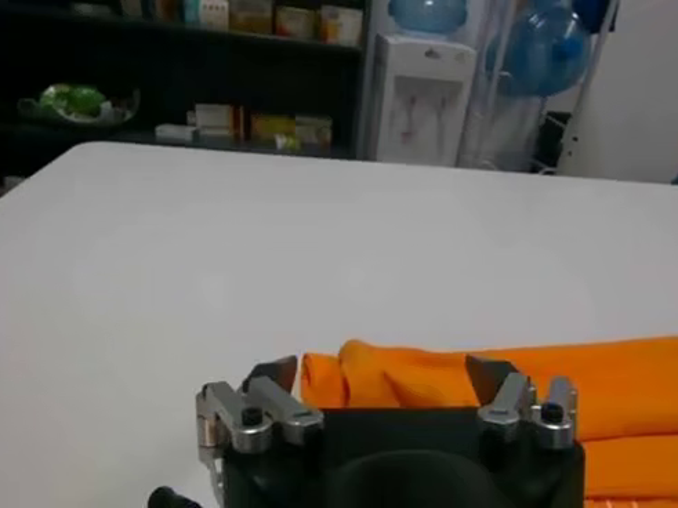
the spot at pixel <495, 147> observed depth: 77.6 inches
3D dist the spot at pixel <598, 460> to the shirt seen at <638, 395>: 2.7 inches
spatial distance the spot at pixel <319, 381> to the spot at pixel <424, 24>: 59.3 inches
